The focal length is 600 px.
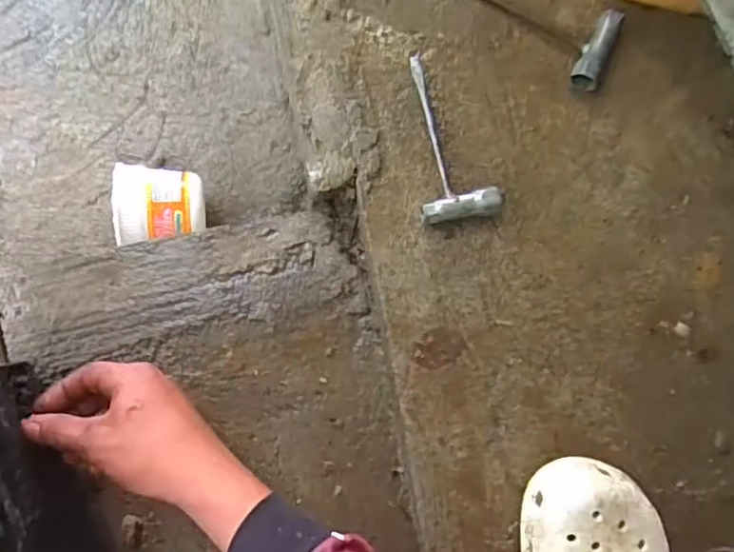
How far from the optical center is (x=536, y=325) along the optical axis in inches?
19.55

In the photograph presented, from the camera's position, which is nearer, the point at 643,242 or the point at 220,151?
the point at 643,242

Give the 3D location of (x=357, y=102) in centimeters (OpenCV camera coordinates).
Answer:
(-0.8, -14.2, 49.0)

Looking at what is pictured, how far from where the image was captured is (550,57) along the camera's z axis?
0.52 m

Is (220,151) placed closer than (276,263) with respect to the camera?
No

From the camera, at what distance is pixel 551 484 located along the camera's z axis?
455 millimetres

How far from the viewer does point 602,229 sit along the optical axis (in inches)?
20.08

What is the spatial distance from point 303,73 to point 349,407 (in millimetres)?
278

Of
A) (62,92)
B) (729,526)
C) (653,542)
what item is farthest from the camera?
(62,92)

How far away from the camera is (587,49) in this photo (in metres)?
0.51

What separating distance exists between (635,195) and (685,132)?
7.7cm

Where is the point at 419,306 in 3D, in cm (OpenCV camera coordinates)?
(4.3, 2.5, 48.4)

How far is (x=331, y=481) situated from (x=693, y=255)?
0.37 m

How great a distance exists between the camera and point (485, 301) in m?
0.49

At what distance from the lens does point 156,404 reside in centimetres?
39.1

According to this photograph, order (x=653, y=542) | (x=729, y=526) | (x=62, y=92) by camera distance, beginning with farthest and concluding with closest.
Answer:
(x=62, y=92)
(x=729, y=526)
(x=653, y=542)

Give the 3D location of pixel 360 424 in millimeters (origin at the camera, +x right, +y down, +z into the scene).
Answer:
(-5, 126, 508)

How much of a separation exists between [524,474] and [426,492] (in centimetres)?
8.1

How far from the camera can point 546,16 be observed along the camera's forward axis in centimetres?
52.1

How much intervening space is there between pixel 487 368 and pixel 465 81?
241mm

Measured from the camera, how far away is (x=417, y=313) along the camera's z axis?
483 mm

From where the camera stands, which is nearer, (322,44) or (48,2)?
(322,44)

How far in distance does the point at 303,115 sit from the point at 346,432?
264mm
